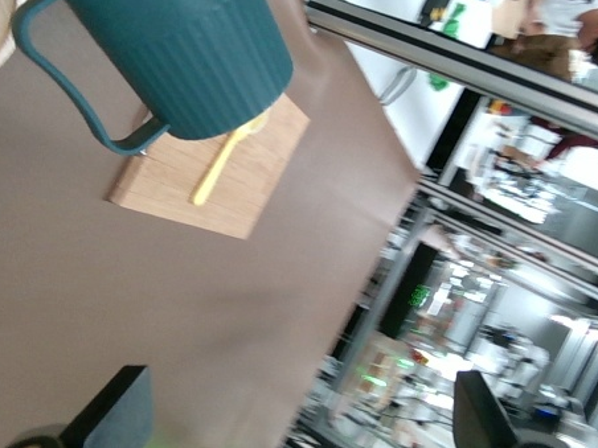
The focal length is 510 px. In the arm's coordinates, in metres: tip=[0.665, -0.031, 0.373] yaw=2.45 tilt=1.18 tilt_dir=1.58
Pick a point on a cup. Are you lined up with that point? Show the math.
Cup: pixel (173, 27)
Where the gripper would land if it went straight down: left of the picture
Error right in the picture: about 0.080 m
Error up in the picture: about 0.055 m
Picture right, in the arm's axes = (cos(yaw), sin(yaw)) = (cos(2.45), sin(2.45)) = (-0.770, 0.638)
Picture up, in the arm's axes = (-sin(yaw), cos(yaw)) = (-0.638, -0.770)
Move = error right * picture right + error up * picture up = 0.080 * (-0.770, 0.638) + 0.055 * (-0.638, -0.770) = (-0.097, 0.009) m
New position = tip + move = (0.665, -0.031) + (-0.097, 0.009) = (0.568, -0.022) m
Length of the move = sqrt((-0.097)^2 + 0.009^2) = 0.097 m
Lined up (within 0.02 m)? 0.097 >= 0.02, so no
